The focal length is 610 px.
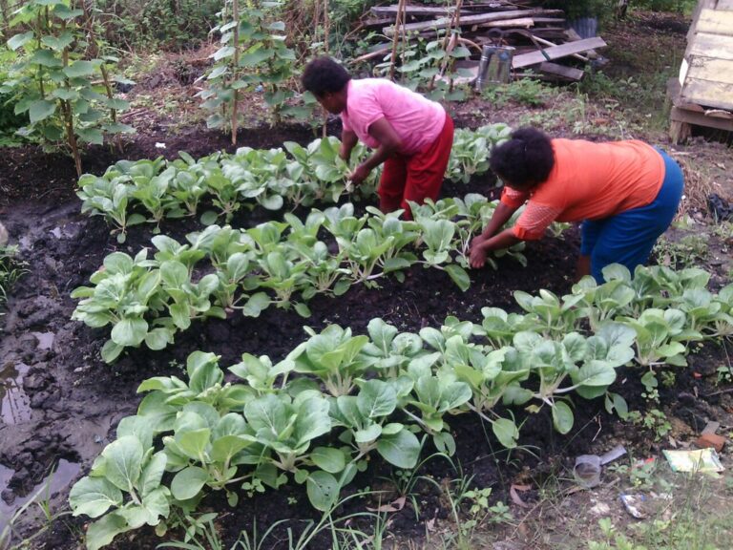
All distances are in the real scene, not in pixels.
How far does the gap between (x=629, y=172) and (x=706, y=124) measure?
370cm

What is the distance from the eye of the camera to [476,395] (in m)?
2.91

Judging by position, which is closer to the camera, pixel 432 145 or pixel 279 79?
pixel 432 145

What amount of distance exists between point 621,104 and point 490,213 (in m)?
4.85

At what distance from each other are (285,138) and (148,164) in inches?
70.3

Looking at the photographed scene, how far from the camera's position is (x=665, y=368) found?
3396mm

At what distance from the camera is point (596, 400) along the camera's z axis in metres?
3.18

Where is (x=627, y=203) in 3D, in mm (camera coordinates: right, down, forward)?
(1590, -433, 3730)

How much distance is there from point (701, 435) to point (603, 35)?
10858 millimetres

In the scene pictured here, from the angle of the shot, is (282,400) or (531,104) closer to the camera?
(282,400)

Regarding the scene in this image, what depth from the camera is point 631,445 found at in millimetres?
3014

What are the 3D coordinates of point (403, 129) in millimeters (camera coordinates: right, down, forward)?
(263, -1041, 4383)

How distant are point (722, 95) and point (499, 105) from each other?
2281 mm

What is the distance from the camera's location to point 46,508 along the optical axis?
104 inches

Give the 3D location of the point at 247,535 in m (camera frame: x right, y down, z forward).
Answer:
(-0.49, 1.07, 2.52)

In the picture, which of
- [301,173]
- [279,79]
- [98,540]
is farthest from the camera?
[279,79]

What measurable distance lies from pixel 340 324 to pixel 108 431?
144 centimetres

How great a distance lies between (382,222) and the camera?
13.5 ft

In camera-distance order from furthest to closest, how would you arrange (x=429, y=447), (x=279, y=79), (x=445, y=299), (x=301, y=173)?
1. (x=279, y=79)
2. (x=301, y=173)
3. (x=445, y=299)
4. (x=429, y=447)

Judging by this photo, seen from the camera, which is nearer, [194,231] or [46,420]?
[46,420]

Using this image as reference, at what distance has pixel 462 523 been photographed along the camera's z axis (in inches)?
102

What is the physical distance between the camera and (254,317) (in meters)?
3.74

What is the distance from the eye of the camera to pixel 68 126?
526cm
